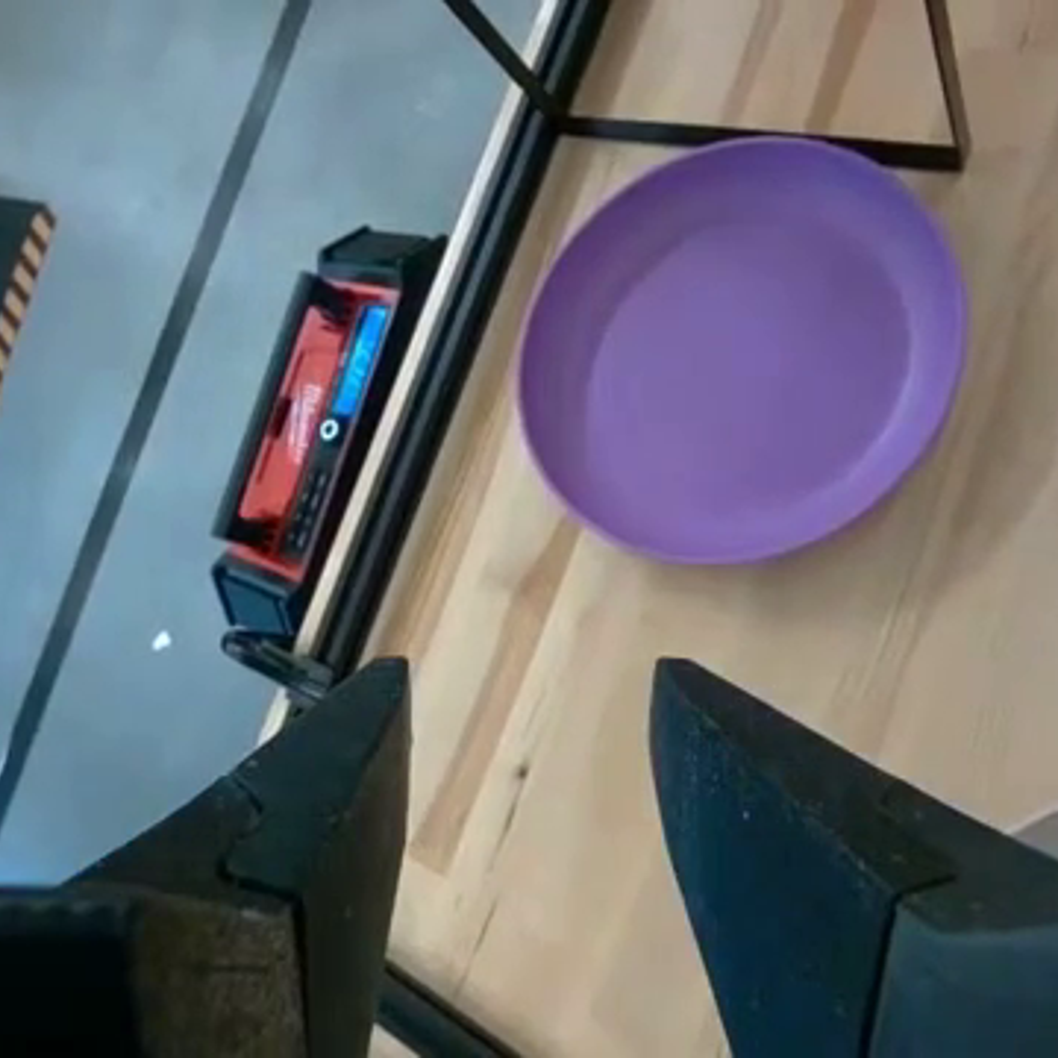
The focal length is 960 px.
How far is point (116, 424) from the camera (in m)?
2.015
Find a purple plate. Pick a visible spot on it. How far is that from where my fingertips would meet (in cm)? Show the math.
Where the fingertips would meet: pixel (544, 703), depth ≈ 11.0 cm
Purple plate: pixel (747, 318), depth ≈ 43.8 cm
Forward = object depth - fingertip depth = 43.8 - 11.0 = 32.8 cm
Right of the fingertips ≈ 12.5 cm
Down from the fingertips ≈ -12.0 cm
Total distance = √(forward² + right² + down²) = √(32.8² + 12.5² + (-12.0)²) = 37.1 cm
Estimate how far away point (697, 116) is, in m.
0.475
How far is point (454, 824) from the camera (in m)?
0.472
